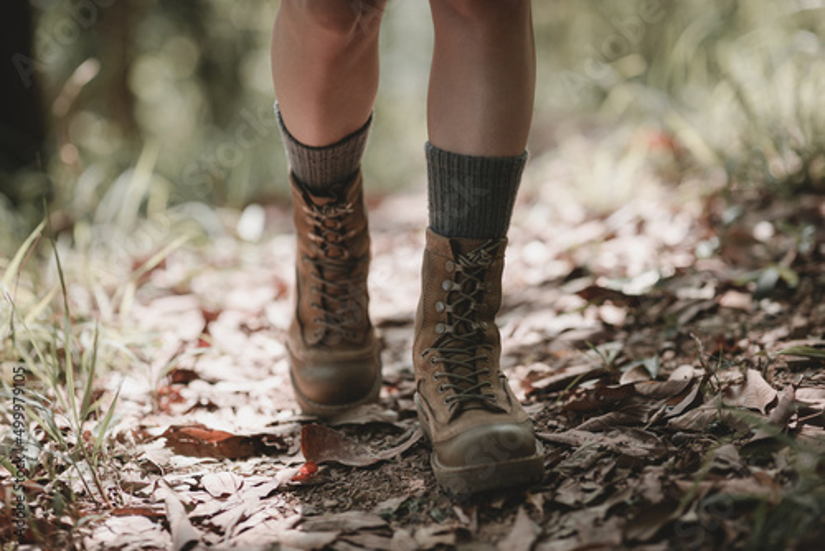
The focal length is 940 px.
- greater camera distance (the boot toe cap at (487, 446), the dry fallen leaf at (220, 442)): The dry fallen leaf
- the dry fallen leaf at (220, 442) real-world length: 13.7 cm
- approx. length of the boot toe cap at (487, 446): 9.5 cm
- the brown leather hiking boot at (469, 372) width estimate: 8.6 cm
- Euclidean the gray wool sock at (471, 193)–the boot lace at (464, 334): 14.5 cm
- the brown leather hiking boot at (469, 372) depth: 96.4 cm
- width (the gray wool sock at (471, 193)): 9.1 cm
